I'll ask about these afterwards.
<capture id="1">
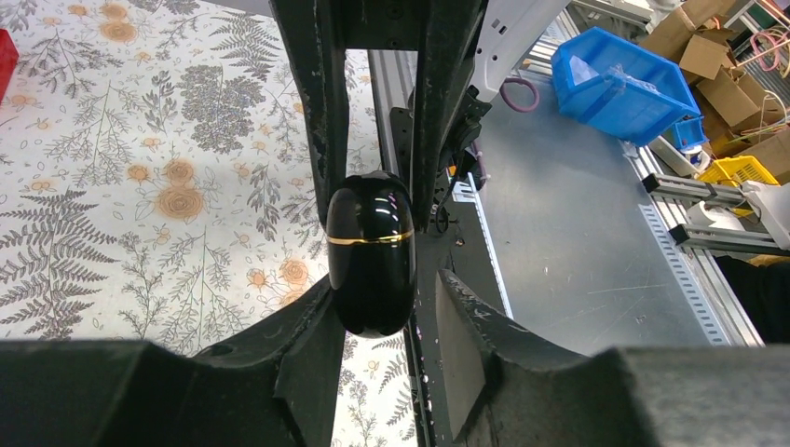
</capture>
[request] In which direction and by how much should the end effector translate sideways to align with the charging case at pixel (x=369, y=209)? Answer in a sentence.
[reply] Relative to the jaws, the side-to-side position of the charging case at pixel (x=369, y=209) is 0.2 inches left.
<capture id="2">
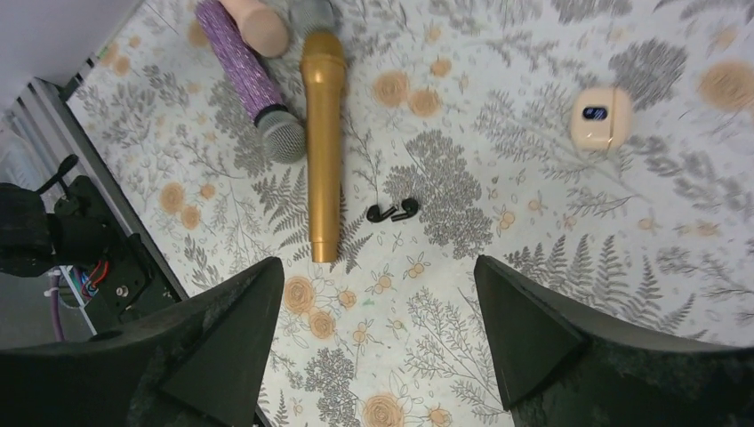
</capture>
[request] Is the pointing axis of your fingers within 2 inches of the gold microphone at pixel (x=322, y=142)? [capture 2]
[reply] No.
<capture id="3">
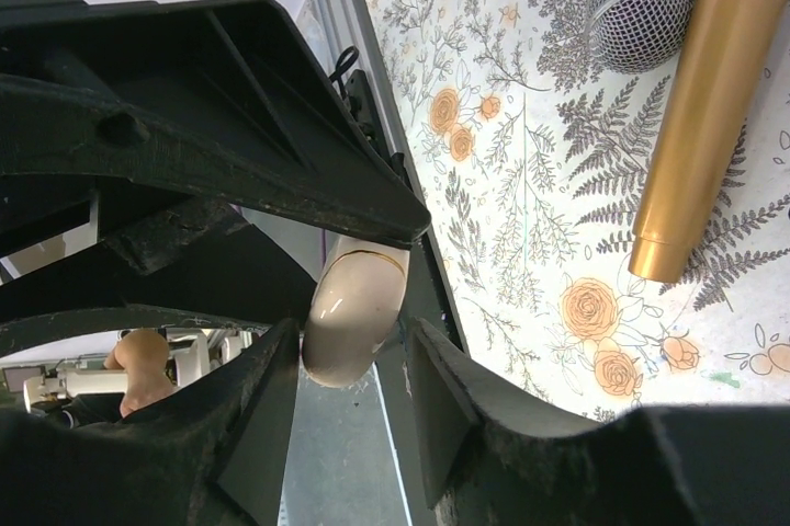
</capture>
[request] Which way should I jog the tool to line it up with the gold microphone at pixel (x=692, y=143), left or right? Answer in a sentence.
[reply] In this image, the gold microphone at pixel (x=692, y=143) sits on the gripper's right.
